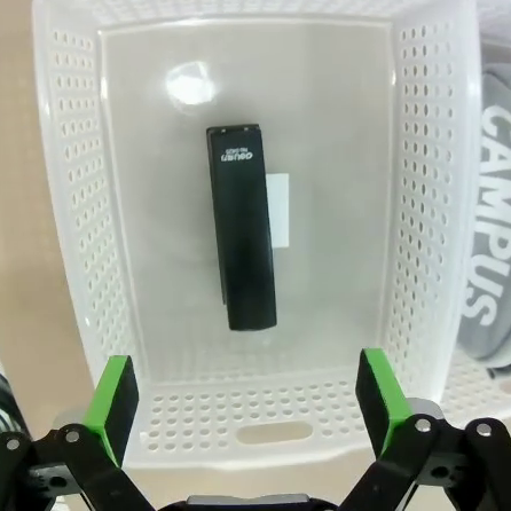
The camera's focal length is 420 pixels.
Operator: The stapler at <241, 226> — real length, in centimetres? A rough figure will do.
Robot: ~11 centimetres
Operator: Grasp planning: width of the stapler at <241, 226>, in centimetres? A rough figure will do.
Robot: ~3 centimetres
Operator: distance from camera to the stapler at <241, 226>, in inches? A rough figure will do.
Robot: ~9 inches
